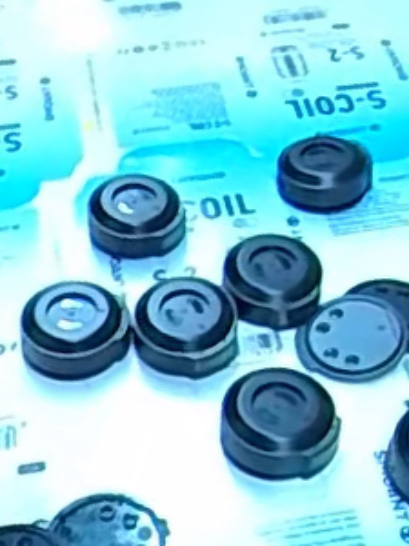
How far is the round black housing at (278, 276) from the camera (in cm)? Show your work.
Opposite edges: (222, 280), (322, 280)
True span ≈ 3.0 cm
Apparent span = 322 − 222 = 100 px
Focal length ≈ 1020 px
Depth = focal length × true span ÷ apparent span = 1020 × 3.0 ÷ 100 = 30.6 cm
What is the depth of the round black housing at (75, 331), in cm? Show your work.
Opposite edges: (20, 331), (129, 331)
True span ≈ 3.1 cm
Apparent span = 129 − 20 = 109 px
Depth = focal length × true span ÷ apparent span = 1020 × 3.1 ÷ 109 = 29.0 cm
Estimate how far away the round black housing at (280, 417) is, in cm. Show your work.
Opposite edges: (220, 423), (340, 423)
True span ≈ 3.1 cm
Apparent span = 340 − 220 = 120 px
Depth = focal length × true span ÷ apparent span = 1020 × 3.1 ÷ 120 = 26.4 cm
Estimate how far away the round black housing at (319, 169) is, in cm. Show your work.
Opposite edges: (277, 174), (372, 174)
True span ≈ 3.2 cm
Apparent span = 372 − 277 = 95 px
Depth = focal length × true span ÷ apparent span = 1020 × 3.2 ÷ 95 = 34.4 cm
